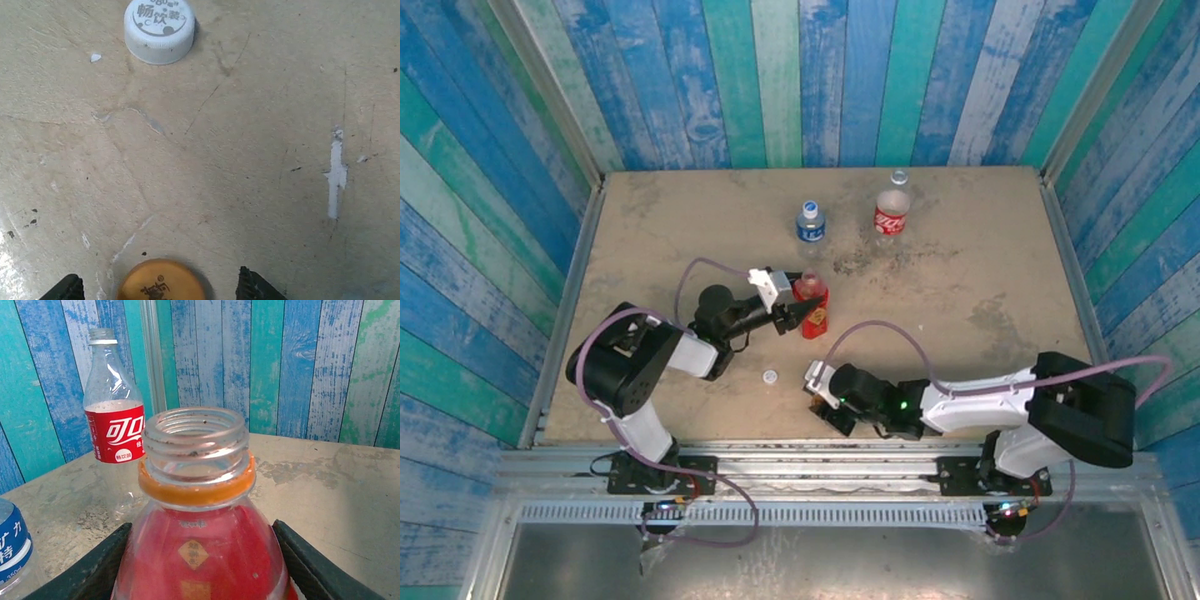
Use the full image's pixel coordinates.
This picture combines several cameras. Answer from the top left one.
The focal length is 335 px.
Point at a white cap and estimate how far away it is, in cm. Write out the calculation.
Position in the image: (158, 27)
Opposite edges: (124, 27), (194, 27)
Apparent size = 194 − 124 = 70 px
Real size ≈ 2.9 cm
Distance = focal length × real size ÷ apparent size = 335 × 2.9 ÷ 70 = 13.9 cm
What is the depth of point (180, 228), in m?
0.123
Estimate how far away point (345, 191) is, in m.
0.128
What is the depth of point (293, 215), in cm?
12.5
